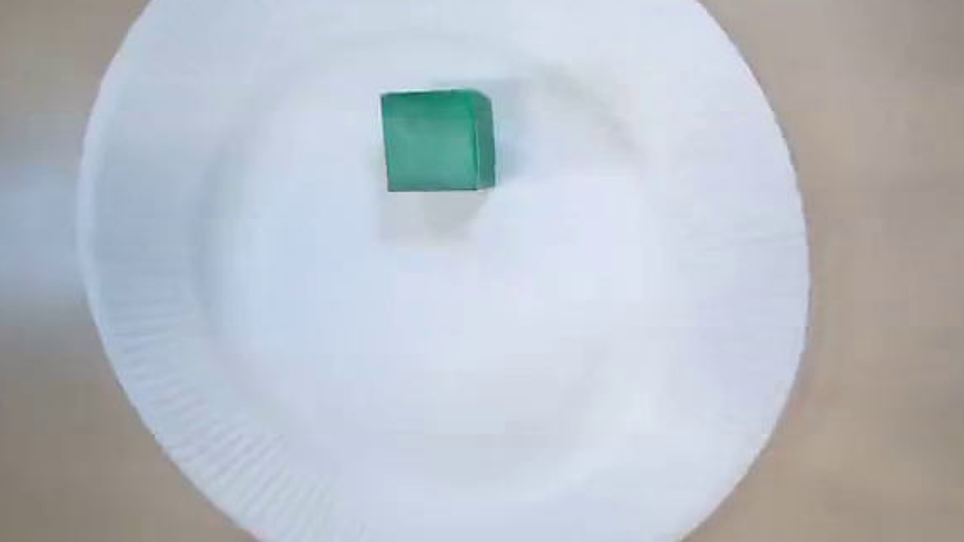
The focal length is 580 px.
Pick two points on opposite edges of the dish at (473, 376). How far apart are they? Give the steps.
Actual size ≈ 19.2 cm
Opposite edges: (84, 278), (808, 278)
Size in the image = 808 - 84 = 724 px
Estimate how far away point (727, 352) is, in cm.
15.3
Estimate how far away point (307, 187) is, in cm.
16.1
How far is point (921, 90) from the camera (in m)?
0.140
